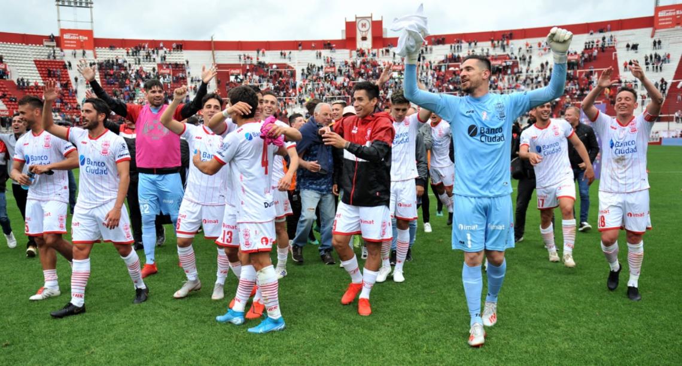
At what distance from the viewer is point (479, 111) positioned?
4.01 metres

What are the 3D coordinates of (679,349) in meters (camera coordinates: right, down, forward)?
(2.71, 1.33, 3.76)

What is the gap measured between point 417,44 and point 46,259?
480 cm

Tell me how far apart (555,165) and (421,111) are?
7.78ft

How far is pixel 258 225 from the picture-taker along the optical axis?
13.9 ft

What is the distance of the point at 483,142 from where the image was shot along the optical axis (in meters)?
3.99

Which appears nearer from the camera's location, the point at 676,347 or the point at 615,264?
the point at 676,347

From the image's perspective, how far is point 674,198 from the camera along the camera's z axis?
11.8m

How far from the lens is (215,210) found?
522 centimetres

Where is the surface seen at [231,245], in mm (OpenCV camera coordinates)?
(-1098, 629, 4723)

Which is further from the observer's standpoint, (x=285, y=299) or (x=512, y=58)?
(x=512, y=58)

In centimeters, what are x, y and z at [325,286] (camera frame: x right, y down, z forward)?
(-19, 124, 566)

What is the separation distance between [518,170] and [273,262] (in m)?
4.06

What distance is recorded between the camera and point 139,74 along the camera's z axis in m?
48.2

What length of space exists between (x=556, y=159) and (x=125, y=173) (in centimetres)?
544

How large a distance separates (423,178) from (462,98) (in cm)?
316

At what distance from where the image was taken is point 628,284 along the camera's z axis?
16.6 ft

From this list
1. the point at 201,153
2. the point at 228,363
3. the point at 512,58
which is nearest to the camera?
the point at 228,363

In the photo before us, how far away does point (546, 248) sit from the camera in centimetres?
724

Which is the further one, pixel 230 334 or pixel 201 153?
pixel 201 153

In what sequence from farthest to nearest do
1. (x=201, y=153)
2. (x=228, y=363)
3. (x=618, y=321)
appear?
(x=201, y=153) > (x=618, y=321) > (x=228, y=363)

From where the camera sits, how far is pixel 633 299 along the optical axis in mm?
4918

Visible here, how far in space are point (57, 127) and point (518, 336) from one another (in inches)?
199
